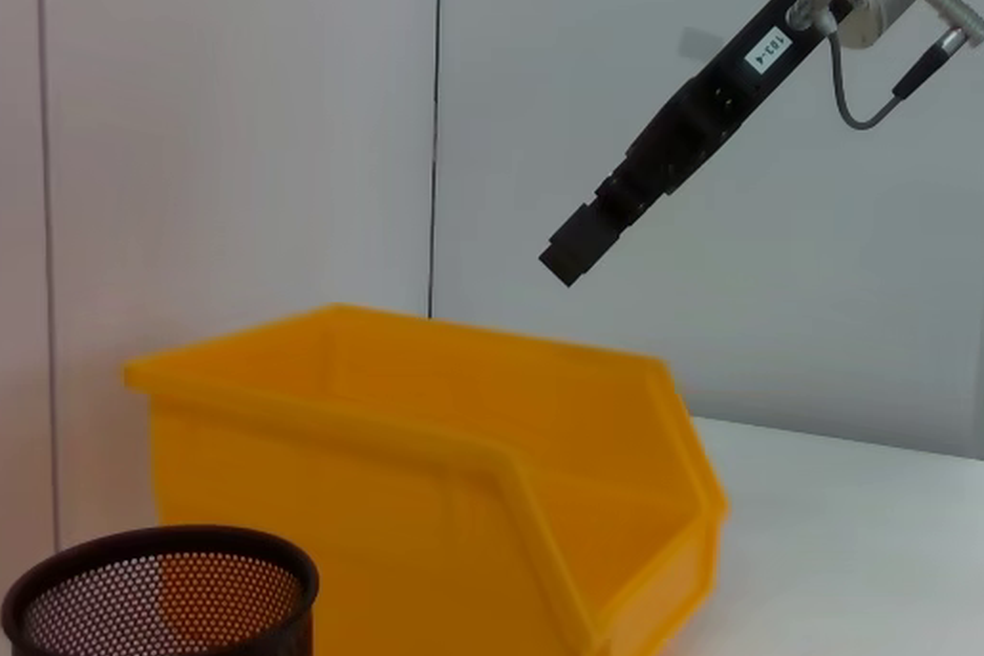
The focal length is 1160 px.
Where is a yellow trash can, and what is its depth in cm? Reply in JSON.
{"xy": [503, 500], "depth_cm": 39.8}
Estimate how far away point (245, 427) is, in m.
0.449
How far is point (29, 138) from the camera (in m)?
0.487
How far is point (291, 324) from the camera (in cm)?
55.5
